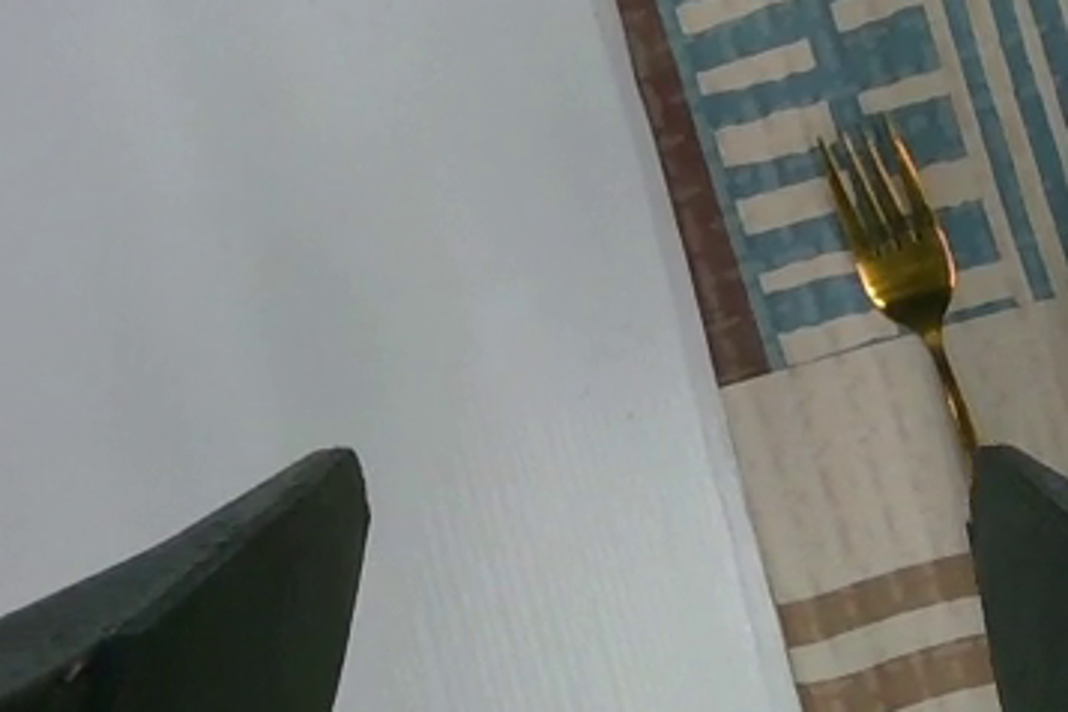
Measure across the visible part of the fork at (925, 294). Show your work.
Physical size ≈ 2.1 cm
Opposite edges: (879, 310), (952, 285)
Size in pixels = sqrt((952 - 879)^2 + (310 - 285)^2) = 77 px
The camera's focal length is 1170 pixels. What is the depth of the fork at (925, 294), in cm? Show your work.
Depth = focal length * physical size / size in pixels = 1170 * 2.1 / 77 = 31.9 cm
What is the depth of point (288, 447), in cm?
37.1
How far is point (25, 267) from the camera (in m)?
0.392
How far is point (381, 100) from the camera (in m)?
0.355
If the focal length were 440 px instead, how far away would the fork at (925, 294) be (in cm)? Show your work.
Depth = focal length * physical size / size in pixels = 440 * 2.1 / 77 = 12.0 cm
